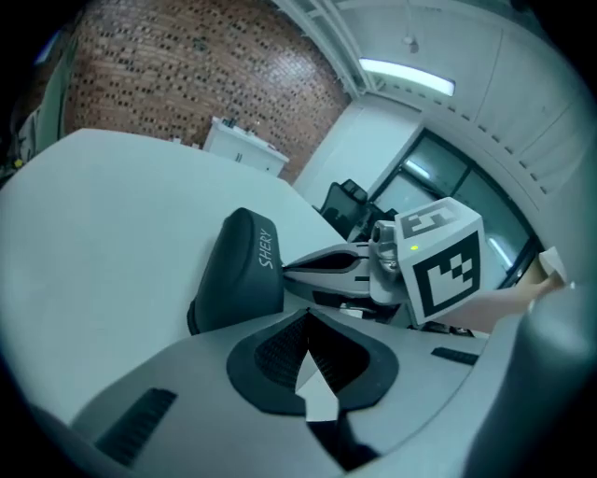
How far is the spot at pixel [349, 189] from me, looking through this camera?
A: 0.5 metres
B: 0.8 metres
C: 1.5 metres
C
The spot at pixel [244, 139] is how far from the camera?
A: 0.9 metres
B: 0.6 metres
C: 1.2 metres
C
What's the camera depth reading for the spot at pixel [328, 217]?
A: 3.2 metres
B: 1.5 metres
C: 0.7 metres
B
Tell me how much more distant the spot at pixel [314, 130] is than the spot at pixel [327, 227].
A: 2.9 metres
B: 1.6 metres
B
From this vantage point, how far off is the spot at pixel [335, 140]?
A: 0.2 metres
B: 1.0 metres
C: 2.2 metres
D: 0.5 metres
C
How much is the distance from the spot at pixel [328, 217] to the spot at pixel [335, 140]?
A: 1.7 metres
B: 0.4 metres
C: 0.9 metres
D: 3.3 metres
A
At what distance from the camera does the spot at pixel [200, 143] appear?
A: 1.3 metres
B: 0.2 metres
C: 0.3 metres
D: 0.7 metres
A
